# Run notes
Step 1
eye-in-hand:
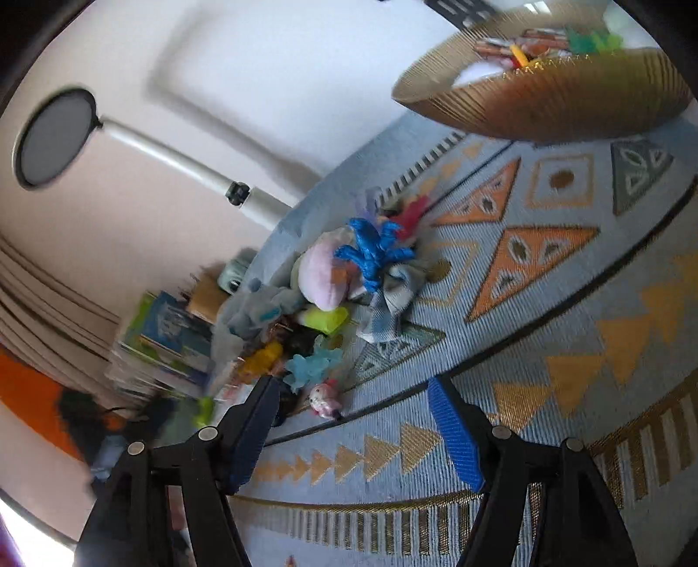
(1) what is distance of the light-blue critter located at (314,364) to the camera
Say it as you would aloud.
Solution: Twenty centimetres
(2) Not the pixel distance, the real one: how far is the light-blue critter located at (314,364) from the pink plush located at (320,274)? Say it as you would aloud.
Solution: Seven centimetres
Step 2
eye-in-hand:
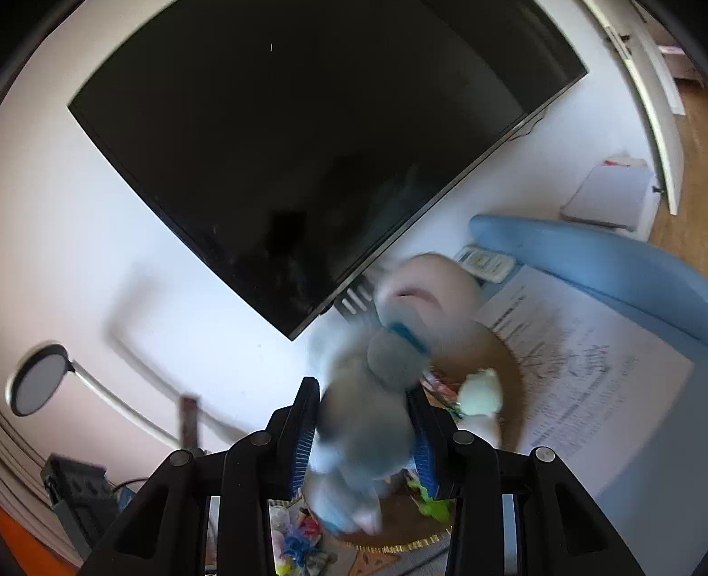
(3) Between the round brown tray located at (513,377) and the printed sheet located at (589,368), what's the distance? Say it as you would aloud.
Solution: Ten centimetres
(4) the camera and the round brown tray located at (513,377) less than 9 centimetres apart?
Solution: No
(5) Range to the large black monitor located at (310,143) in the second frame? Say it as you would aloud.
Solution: Thirty-one centimetres
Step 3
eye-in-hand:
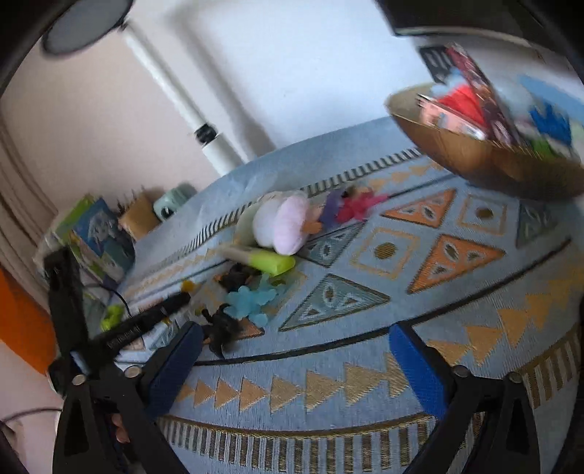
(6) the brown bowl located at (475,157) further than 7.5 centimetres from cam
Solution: Yes
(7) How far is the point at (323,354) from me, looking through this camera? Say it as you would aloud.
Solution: Fourteen centimetres
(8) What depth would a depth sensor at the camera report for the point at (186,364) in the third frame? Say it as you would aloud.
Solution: Eight centimetres
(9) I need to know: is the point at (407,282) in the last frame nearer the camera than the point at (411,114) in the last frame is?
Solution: Yes
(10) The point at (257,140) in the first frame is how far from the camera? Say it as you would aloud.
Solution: Thirty-four centimetres
